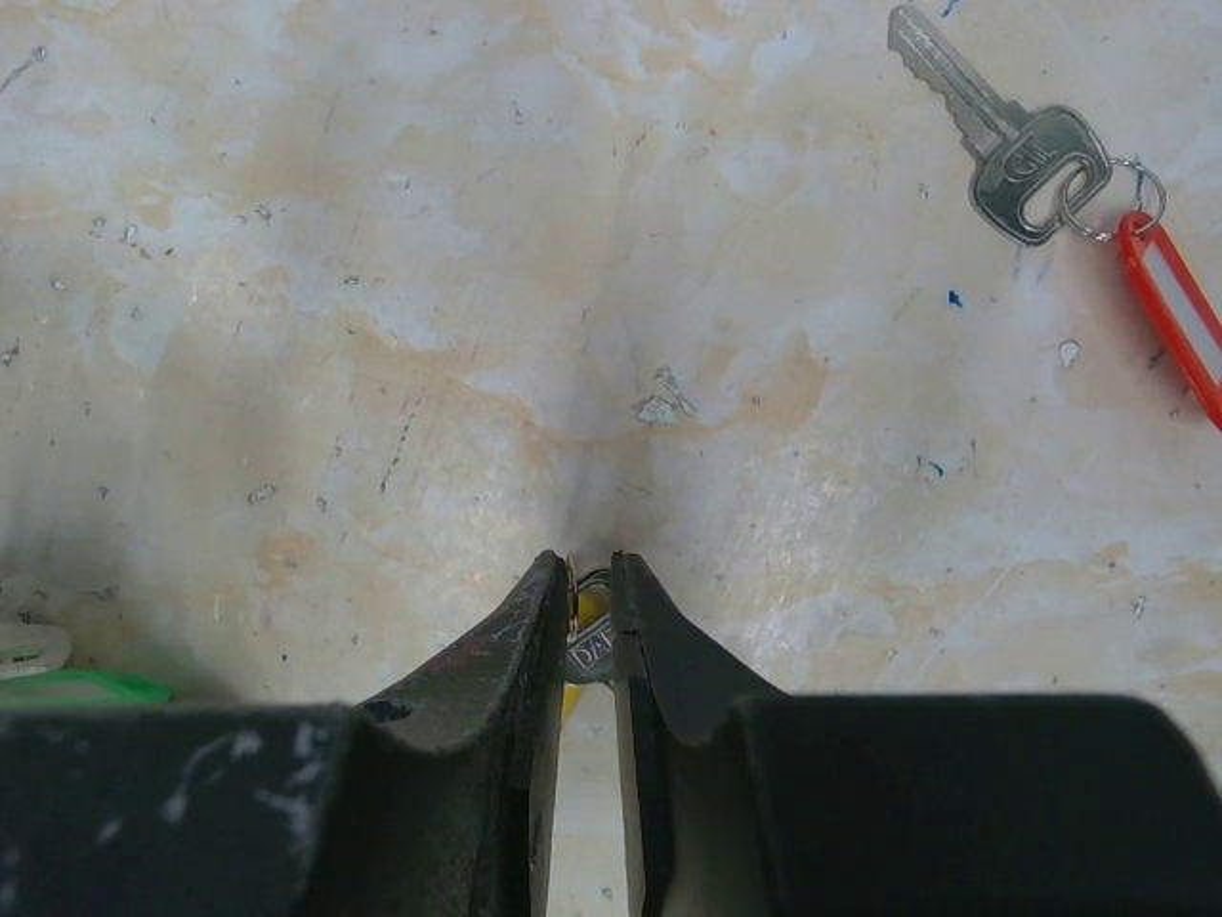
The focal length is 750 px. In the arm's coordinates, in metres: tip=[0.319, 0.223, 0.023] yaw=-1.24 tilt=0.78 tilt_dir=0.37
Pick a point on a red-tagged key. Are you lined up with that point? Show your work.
Red-tagged key: at (1177, 306)
Going straight down, the gripper lands at: (594, 556)
Error right in the picture ≈ 0.109 m
Error up in the picture ≈ 0.052 m
Picture right, in the arm's axes = (cos(yaw), sin(yaw)) = (cos(-1.24), sin(-1.24)) = (0.325, -0.946)
Picture up, in the arm's axes = (-sin(yaw), cos(yaw)) = (0.946, 0.325)
Move = error right × picture right + error up × picture up = 0.109 × (0.325, -0.946) + 0.052 × (0.946, 0.325) = (0.085, -0.086) m
Goal = tip + move = (0.319, 0.223) + (0.085, -0.086) = (0.404, 0.137) m
Distance to move = √(0.085² + (-0.086)²) = 0.121 m
Lined up (within 0.02 m)? 0.121 ≥ 0.02, so no
